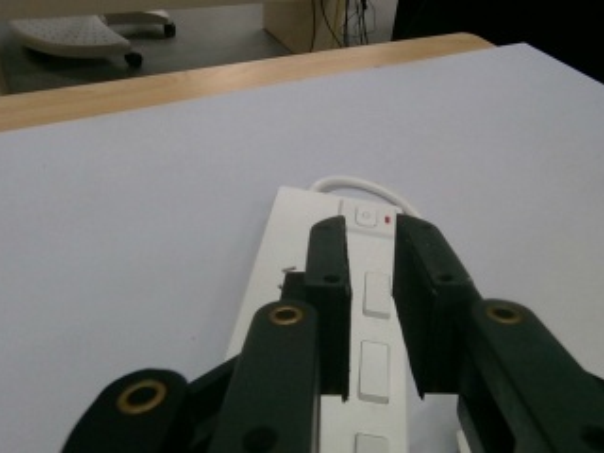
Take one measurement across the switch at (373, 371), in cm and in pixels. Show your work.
Real span: about 2.8 cm
Opposite edges: (373, 342), (373, 401)
Span in pixels = 401 - 342 = 59 px
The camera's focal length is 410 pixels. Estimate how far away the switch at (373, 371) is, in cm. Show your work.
Depth = focal length * real span / span in pixels = 410 * 2.8 / 59 = 19.5 cm
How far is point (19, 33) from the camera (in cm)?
152.0
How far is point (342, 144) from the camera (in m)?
0.36
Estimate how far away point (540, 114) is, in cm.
45.8
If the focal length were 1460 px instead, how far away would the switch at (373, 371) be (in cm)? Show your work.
Depth = focal length * real span / span in pixels = 1460 * 2.8 / 59 = 69.3 cm
